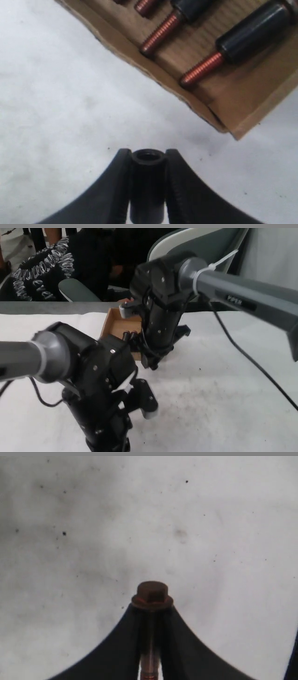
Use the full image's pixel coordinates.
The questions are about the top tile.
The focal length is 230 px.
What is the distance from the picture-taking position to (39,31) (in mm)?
152

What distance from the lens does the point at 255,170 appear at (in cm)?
16.1

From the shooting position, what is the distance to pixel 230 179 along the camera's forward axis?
16.4 cm

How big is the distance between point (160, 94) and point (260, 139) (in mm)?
73

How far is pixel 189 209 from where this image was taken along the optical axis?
6.7 cm

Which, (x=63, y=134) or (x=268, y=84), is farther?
(x=63, y=134)

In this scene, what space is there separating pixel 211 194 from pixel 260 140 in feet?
0.316

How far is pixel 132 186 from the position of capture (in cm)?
10.4

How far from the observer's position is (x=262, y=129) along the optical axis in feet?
0.506

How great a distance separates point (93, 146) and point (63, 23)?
3.42 inches

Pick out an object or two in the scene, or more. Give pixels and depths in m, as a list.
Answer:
- black sleeve [147, 187]: 0.101 m

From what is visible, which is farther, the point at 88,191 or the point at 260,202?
the point at 260,202

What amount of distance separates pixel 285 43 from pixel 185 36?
5.5cm

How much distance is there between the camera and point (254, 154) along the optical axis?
159 millimetres

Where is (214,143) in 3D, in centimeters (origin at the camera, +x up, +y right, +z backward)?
(-2.9, 4.6, -15.9)

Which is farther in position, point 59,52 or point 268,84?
point 59,52

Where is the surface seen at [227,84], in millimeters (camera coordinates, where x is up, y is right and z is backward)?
(11, 50, -146)

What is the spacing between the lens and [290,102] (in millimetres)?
148
